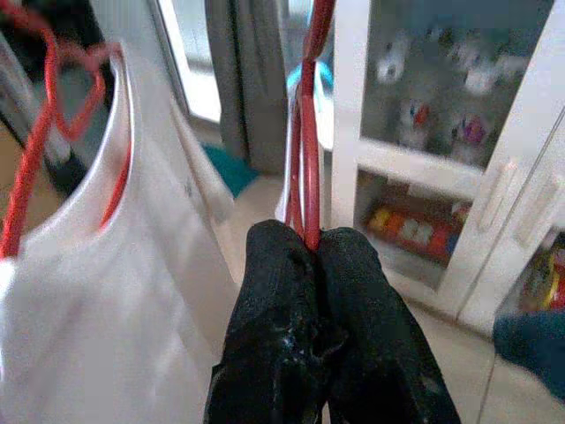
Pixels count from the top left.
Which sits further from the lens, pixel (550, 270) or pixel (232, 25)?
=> Pixel (232, 25)
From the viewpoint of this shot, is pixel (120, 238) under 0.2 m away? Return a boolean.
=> False
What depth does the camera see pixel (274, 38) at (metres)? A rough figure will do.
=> 1.01 m
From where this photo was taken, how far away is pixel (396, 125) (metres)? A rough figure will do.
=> 0.77 m
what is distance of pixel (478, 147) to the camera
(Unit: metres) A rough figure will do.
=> 0.67 m
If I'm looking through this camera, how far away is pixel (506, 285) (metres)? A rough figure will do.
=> 0.74 m
